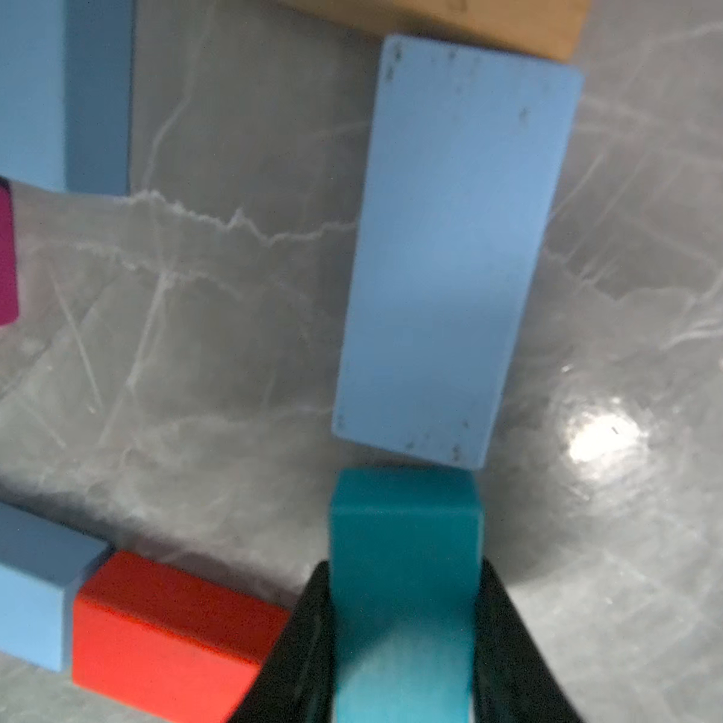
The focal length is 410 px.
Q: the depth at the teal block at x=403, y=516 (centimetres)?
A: 7.7 cm
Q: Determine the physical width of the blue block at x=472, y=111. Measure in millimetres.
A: 28 mm
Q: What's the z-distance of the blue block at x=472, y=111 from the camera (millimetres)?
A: 59 mm
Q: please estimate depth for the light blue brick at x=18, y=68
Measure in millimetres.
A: 65 mm
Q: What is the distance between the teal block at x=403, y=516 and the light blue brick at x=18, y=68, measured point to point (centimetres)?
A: 9.5 cm
